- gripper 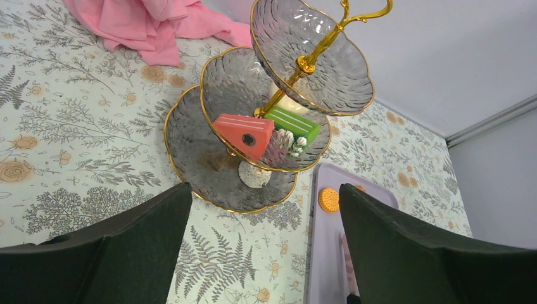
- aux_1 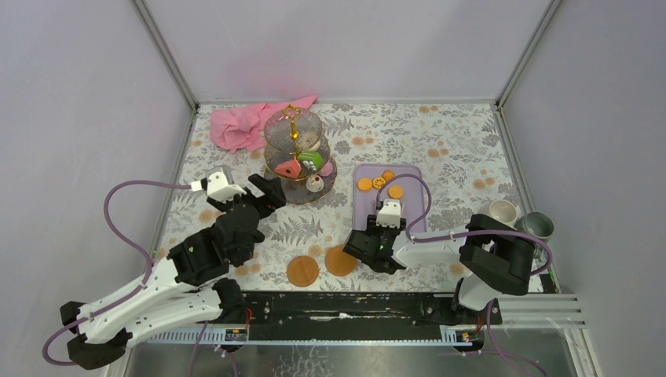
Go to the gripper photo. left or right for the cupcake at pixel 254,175 To line up with the cupcake at pixel 254,175, the gripper must shift left.
